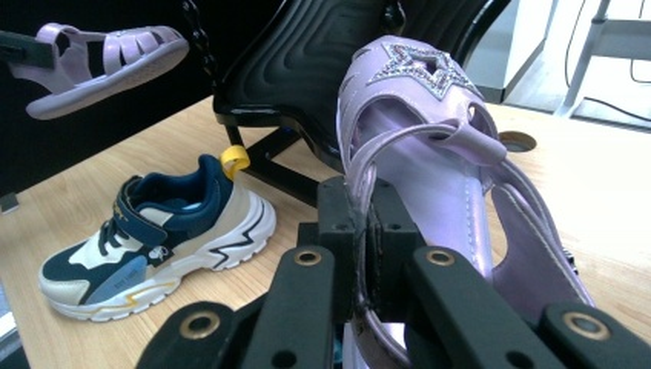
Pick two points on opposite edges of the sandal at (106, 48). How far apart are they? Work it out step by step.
True size: about 13.5 cm
Edges: (32, 79), (161, 26)
Apparent size = sqrt((161 - 32)^2 + (79 - 26)^2) = 139 px
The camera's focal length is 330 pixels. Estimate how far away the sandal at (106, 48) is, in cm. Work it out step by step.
Distance from the camera = focal length * true size / apparent size = 330 * 13.5 / 139 = 32.1 cm
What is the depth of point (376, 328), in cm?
8.1
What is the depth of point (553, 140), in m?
0.42
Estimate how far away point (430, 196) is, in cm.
12.8
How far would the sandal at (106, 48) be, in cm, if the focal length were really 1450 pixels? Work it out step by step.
Distance from the camera = focal length * true size / apparent size = 1450 * 13.5 / 139 = 140.8 cm
